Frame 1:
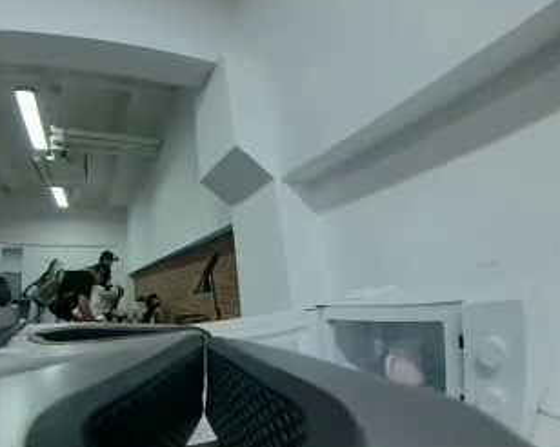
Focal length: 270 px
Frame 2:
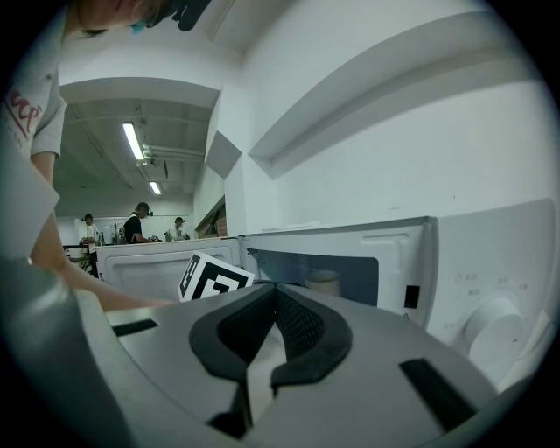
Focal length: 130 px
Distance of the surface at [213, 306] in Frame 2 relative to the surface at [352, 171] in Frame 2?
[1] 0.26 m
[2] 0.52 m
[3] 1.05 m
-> [2] 0.52 m
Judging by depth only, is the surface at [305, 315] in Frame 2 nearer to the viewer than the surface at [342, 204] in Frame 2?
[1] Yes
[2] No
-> [1] Yes
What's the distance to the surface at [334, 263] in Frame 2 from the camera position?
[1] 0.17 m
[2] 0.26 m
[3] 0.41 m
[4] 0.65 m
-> [3] 0.41 m
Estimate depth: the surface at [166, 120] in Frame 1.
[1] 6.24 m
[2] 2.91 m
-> [2] 2.91 m
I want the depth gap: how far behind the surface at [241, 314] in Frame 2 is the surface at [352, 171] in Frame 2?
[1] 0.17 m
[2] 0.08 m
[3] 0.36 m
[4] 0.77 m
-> [3] 0.36 m
